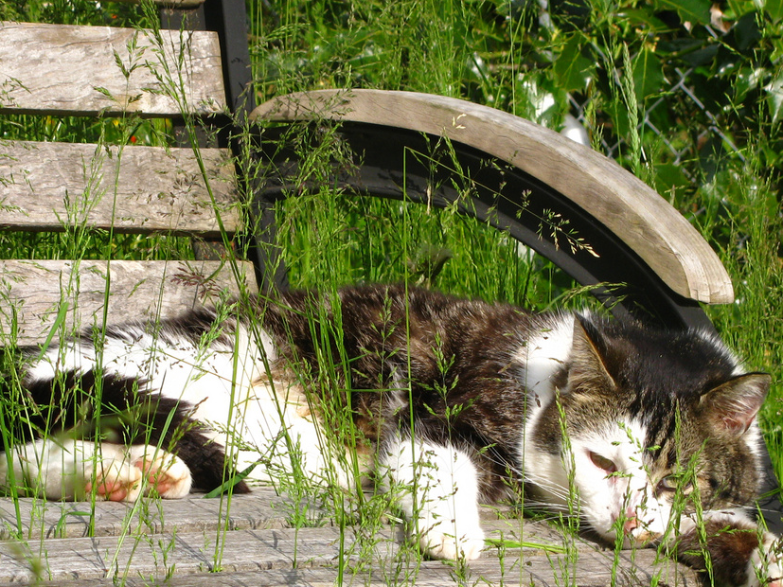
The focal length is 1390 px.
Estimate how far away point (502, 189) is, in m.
0.969
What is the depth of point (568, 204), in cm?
93.8
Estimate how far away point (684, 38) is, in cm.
149.8
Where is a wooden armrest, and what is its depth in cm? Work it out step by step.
Pixel: (540, 163)
Opposite edges: (274, 97), (727, 277)
Size in the image = sqrt((727 - 274)**2 + (277 - 97)**2) = 487 px
Real size ~ 32.7 cm
Distance = focal length * real size / size in the image = 1390 * 32.7 / 487 = 93.3 cm
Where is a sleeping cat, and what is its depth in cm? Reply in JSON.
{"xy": [418, 421], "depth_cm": 96.5}
